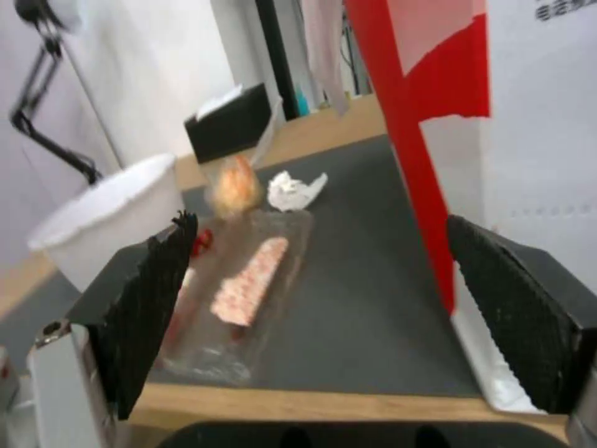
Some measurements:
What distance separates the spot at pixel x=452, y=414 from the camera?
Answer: 0.188 meters
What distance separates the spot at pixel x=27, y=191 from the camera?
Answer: 1.082 meters
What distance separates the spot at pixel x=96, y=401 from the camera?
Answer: 0.064 meters
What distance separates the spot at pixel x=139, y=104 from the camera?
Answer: 1.002 meters
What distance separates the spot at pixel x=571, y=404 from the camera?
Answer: 0.074 meters
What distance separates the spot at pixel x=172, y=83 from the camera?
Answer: 0.931 meters
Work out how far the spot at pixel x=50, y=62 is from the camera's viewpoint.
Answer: 0.833 meters
